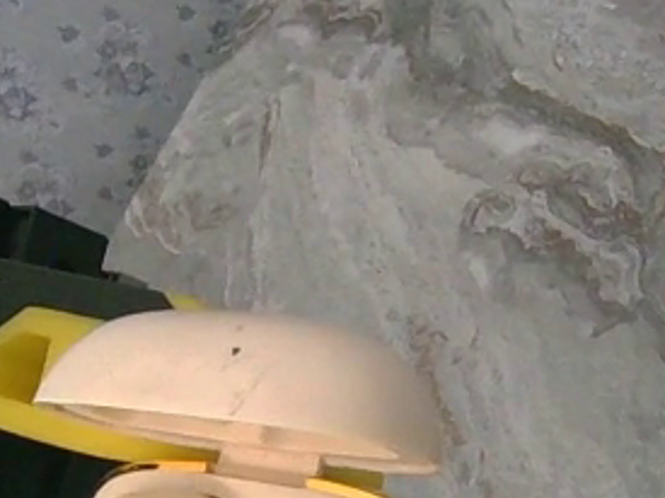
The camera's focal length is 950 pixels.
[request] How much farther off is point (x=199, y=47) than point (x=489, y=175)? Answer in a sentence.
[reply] The camera's distance to point (x=199, y=47) is greater than its distance to point (x=489, y=175) by 0.283m.
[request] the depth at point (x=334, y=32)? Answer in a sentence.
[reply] Measured from the camera, point (x=334, y=32) is 0.564m away.
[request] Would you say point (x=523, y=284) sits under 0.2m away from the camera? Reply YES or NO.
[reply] NO
